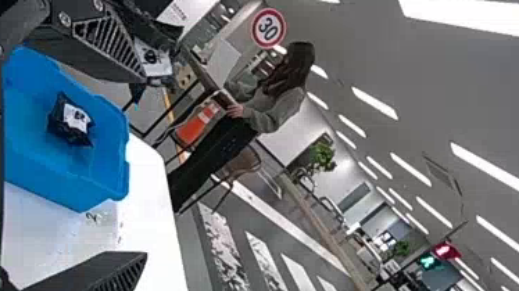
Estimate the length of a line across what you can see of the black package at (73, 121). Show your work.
Physical span ≈ 6.6 cm
Endpoints: (65, 139), (81, 108)
Span in the image = √((81 - 65)² + (139 - 108)²) = 35 px
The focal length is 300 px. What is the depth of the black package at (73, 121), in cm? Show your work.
Distance from the camera = focal length · physical span / span in the image = 300 · 6.6 / 35 = 56.6 cm
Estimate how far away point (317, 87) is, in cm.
808.6
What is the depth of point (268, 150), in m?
7.76
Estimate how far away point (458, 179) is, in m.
4.70
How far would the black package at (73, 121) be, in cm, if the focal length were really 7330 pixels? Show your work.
Distance from the camera = focal length · physical span / span in the image = 7330 · 6.6 / 35 = 1382.2 cm
